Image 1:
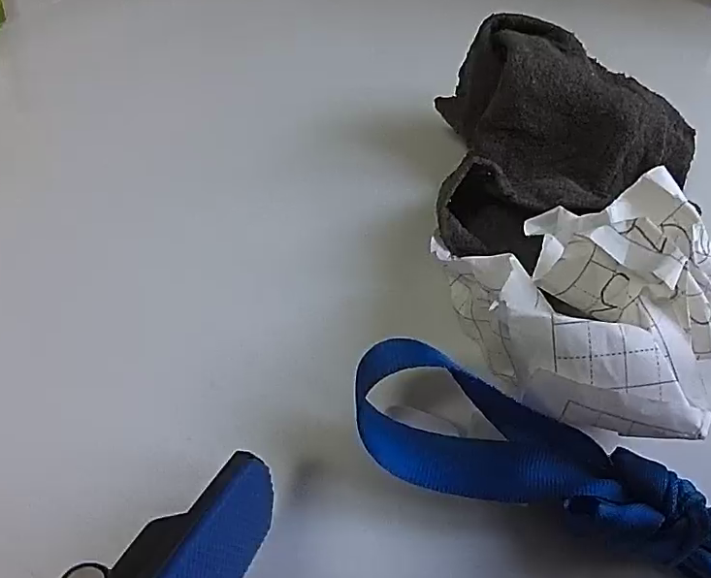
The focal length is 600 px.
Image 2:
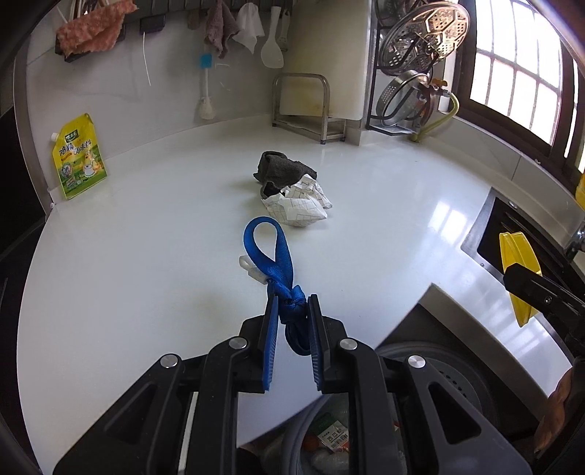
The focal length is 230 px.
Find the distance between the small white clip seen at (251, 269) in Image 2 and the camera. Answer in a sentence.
The small white clip seen at (251, 269) in Image 2 sits about 15.7 centimeters away.
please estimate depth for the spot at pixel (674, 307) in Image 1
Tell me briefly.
Looks like 11.2 centimeters.
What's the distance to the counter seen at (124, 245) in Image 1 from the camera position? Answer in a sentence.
I'd estimate 19.6 centimeters.
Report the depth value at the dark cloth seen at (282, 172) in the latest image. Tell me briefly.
About 29.7 centimeters.
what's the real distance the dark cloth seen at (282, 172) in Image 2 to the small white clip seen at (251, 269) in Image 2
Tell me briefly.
roughly 18.3 centimeters
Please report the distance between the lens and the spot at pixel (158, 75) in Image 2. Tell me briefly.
Maybe 34.0 centimeters.
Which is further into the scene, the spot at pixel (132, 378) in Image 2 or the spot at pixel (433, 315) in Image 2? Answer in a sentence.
The spot at pixel (433, 315) in Image 2 is the farther one.
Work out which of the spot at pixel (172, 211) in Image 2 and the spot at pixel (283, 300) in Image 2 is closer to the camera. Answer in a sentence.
That's the spot at pixel (283, 300) in Image 2.
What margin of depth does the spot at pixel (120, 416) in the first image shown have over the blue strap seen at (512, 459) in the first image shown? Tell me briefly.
3.6 centimeters.
